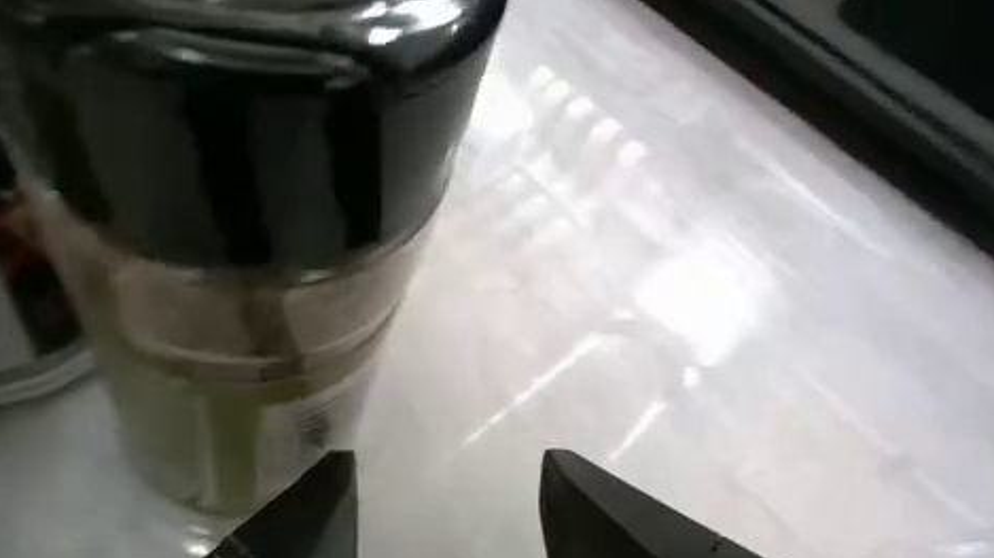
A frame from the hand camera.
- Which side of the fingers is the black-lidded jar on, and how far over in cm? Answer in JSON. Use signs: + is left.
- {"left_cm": 2.4}
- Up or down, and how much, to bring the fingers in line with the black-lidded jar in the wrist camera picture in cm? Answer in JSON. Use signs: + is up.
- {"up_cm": 5.5}
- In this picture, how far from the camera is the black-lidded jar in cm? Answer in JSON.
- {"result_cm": 5.9}
